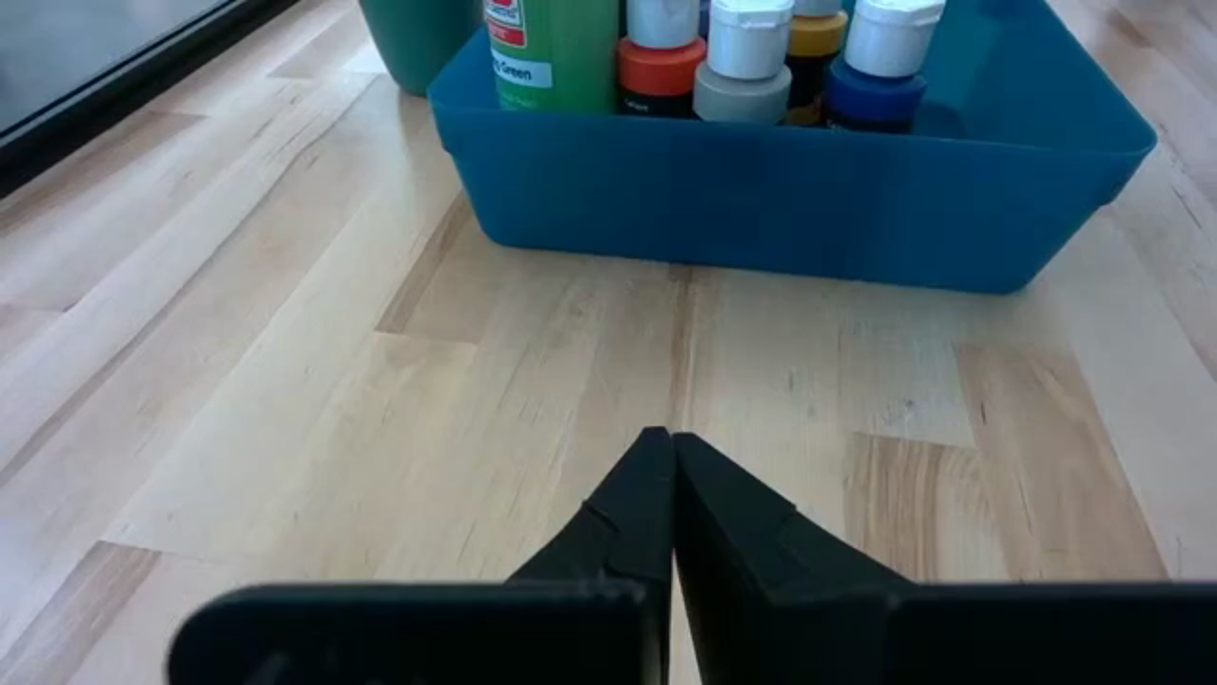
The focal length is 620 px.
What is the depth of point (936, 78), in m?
0.352
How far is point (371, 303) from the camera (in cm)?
25.3
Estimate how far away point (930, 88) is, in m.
0.356
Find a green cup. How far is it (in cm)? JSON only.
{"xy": [421, 29], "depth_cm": 35.1}
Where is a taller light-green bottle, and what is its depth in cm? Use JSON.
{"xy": [552, 35], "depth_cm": 20.8}
